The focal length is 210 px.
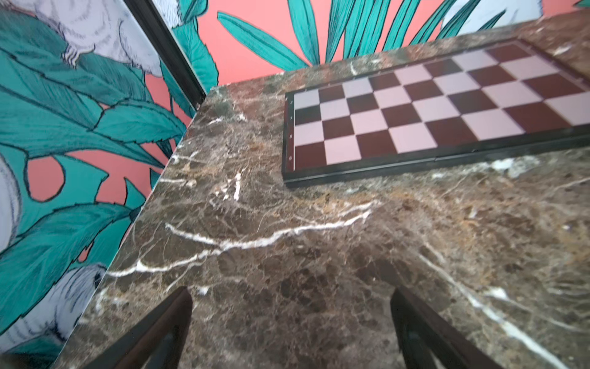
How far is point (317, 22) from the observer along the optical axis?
353 mm

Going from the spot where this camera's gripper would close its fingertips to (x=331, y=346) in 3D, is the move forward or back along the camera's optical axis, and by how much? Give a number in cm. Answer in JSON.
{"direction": "forward", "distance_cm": 4.6}

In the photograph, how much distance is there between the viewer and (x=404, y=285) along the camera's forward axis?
0.495 ft

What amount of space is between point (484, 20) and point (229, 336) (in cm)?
52.2

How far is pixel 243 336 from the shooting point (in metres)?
0.158

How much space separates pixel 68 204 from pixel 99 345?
0.166 m

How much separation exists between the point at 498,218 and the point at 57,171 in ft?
1.474

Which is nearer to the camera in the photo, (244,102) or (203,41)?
(244,102)

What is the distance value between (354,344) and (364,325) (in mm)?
13

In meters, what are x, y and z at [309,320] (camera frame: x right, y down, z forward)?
(0.014, 0.098, 0.153)

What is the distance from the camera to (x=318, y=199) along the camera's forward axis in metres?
0.213

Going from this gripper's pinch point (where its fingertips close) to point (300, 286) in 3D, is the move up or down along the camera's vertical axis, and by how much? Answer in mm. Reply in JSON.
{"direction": "down", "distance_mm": 31}

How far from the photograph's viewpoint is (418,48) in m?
0.327

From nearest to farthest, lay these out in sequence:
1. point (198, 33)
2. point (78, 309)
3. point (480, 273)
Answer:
point (480, 273), point (78, 309), point (198, 33)

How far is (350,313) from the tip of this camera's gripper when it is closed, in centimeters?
8.0

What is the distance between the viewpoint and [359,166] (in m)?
0.194

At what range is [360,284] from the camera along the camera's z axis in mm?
158

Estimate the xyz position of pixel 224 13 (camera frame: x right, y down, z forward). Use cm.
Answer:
(-11.4, -27.0, 36.0)

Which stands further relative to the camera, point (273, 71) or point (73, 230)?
point (273, 71)

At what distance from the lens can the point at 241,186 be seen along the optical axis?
0.251 meters

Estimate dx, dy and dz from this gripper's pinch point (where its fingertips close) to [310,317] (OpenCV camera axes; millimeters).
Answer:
(15, 46, 59)

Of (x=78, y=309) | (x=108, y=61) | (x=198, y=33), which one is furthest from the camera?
(x=198, y=33)

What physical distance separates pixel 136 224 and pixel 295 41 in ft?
1.218

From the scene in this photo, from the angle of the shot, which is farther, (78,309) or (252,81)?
(252,81)

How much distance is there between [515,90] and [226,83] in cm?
45.2

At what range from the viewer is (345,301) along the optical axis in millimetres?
154

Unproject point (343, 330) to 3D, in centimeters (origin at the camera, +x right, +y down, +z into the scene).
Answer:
(3.7, 9.9, 14.4)
